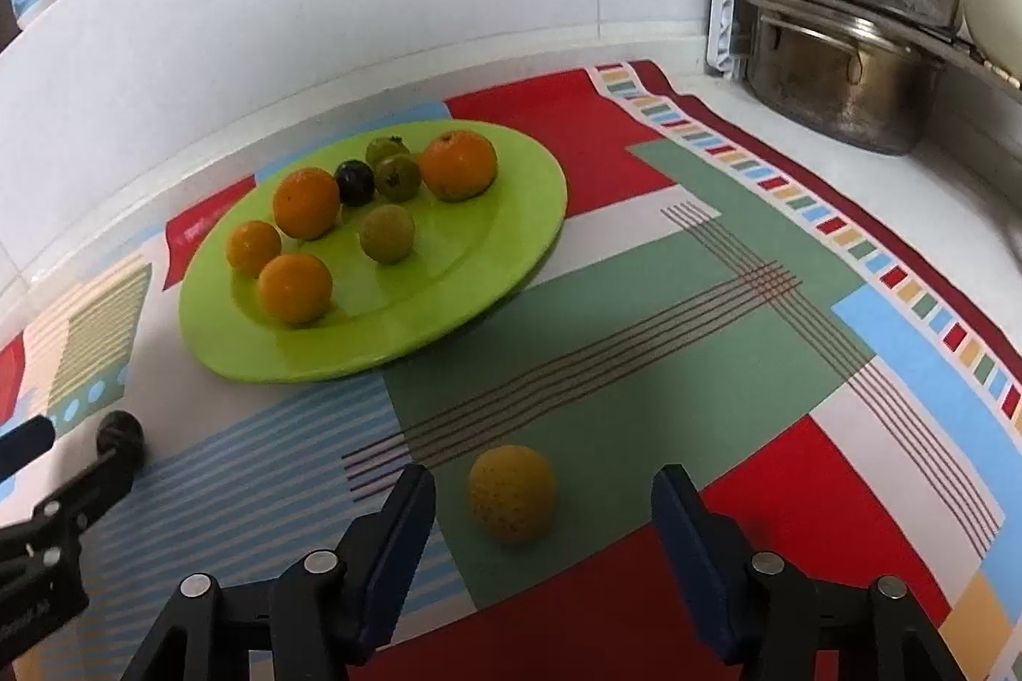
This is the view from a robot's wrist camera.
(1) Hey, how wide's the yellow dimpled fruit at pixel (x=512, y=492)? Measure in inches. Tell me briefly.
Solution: The yellow dimpled fruit at pixel (x=512, y=492): about 1.0 inches.
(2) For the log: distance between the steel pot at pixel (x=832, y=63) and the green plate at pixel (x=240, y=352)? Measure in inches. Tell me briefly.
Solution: Roughly 17.1 inches in a straight line.
